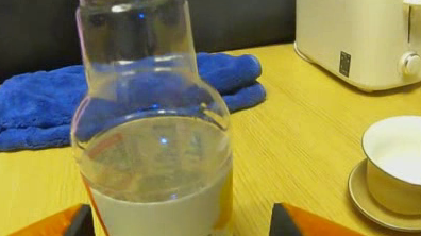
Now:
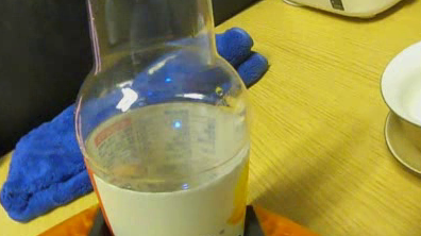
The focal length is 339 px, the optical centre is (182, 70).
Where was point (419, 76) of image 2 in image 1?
[395, 140]
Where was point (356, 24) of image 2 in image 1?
[353, 93]
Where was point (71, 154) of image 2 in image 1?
[61, 107]
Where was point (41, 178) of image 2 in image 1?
[23, 117]
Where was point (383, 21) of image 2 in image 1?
[377, 98]
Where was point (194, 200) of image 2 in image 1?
moved
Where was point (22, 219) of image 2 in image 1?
out of view
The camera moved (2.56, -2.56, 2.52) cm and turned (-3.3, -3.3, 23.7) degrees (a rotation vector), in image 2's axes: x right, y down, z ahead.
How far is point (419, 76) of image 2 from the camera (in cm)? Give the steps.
In image 1: (395, 140)
Lens distortion: too large to triangulate
Depth by eye ≈ 17.2 cm
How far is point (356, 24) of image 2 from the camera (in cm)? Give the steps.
In image 1: (353, 93)
Lens distortion: too large to triangulate
Depth by eye ≈ 33.3 cm
